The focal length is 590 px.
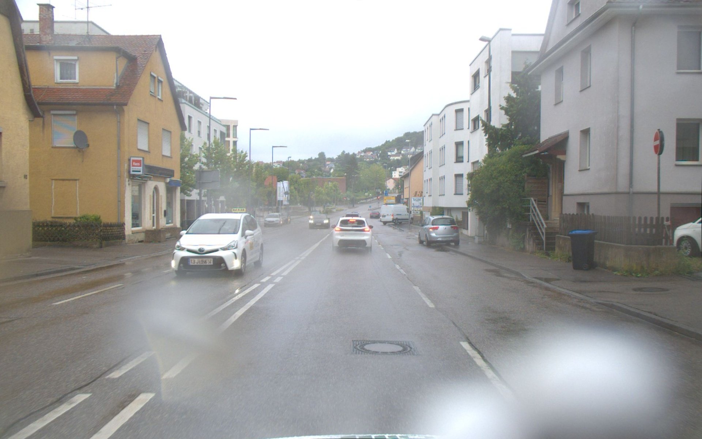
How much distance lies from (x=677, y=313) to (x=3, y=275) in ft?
49.9

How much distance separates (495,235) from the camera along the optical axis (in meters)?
29.5

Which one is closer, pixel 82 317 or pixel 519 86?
pixel 82 317

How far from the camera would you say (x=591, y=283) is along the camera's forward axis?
45.5ft

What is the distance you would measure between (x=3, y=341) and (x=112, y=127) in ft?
74.6

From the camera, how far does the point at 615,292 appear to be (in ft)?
40.4

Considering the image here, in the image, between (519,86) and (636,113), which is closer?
(636,113)

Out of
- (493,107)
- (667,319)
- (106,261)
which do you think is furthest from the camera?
(493,107)

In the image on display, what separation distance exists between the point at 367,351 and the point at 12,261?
16.1m

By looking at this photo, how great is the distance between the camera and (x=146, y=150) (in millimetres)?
31192

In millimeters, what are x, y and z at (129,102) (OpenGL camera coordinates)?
(-10748, 5121, -27878)

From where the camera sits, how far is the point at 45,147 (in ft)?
90.3

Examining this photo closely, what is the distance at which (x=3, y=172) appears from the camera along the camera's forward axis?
18.5 meters

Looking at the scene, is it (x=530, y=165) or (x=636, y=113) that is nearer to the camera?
(x=636, y=113)

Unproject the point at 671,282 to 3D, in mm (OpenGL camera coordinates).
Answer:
(7139, -1431, -13411)

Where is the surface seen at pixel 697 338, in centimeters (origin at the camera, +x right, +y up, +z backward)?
(454, -156, -787)

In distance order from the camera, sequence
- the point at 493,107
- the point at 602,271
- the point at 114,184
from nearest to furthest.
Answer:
1. the point at 602,271
2. the point at 114,184
3. the point at 493,107

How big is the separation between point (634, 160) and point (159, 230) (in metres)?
23.6

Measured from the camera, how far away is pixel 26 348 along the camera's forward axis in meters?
7.02

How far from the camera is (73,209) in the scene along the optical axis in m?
28.2

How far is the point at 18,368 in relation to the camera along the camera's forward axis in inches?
236

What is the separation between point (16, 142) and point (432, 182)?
46359 mm

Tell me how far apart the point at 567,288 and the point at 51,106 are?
2484 cm
